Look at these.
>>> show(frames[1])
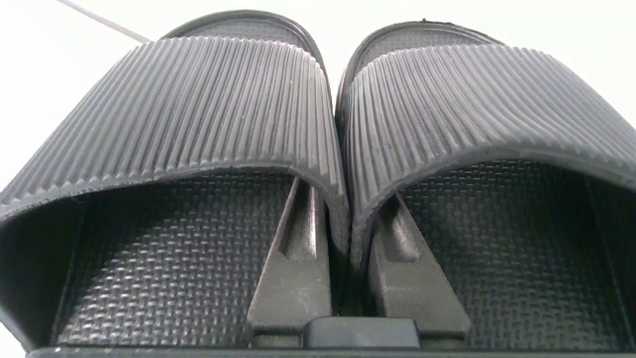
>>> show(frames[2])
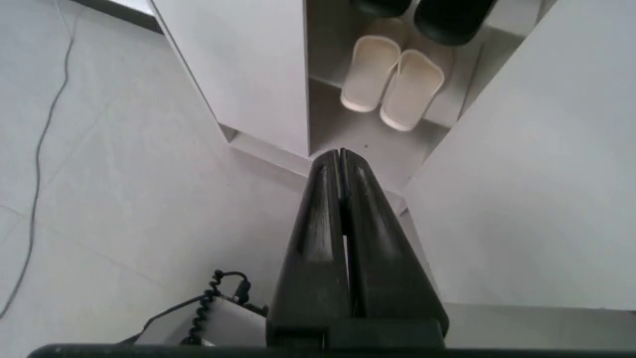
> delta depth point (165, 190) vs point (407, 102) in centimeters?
35.6 cm
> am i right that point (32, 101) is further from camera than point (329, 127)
yes
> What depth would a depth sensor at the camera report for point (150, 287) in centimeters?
86.2 cm
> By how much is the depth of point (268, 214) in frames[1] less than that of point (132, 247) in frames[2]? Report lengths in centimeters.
75.2 cm
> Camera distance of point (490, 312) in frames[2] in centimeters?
78.8 cm
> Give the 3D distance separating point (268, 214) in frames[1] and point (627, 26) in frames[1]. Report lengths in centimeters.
35.8 cm
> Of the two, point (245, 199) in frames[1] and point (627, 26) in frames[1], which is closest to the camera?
point (245, 199) in frames[1]
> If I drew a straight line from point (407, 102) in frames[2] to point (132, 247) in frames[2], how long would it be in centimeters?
81.2 cm
